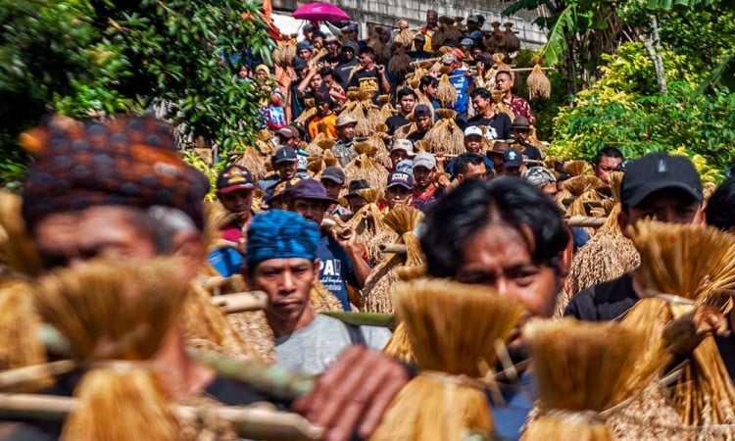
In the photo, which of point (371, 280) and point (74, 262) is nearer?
point (74, 262)

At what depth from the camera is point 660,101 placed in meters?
13.6

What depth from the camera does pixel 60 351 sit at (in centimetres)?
201

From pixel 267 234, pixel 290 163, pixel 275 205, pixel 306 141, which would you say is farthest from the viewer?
pixel 306 141

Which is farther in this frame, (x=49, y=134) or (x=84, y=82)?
(x=84, y=82)

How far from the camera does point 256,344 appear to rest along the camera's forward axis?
4.01m

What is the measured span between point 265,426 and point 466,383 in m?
0.38

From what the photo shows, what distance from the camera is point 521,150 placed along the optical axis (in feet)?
50.3

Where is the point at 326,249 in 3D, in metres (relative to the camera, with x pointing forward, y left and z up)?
(7.96, 0.25, -0.18)

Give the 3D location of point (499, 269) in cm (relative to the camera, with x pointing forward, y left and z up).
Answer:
(294, -30, -11)

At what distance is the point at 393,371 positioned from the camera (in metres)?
2.14

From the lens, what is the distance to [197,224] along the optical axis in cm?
239

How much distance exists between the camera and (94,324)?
5.99ft

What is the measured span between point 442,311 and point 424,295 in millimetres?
41

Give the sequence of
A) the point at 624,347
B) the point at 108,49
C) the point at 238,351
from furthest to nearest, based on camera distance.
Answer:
the point at 108,49 → the point at 238,351 → the point at 624,347

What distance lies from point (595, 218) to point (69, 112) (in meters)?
3.30

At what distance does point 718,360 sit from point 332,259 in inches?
184

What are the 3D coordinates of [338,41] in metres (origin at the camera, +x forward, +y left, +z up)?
(22.67, 0.50, 3.10)

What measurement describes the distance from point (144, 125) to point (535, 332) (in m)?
0.82

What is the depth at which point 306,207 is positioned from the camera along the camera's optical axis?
8406 millimetres

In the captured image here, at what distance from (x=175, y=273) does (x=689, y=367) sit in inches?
70.6

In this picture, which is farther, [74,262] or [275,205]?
[275,205]

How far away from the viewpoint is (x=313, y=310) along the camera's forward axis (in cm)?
528
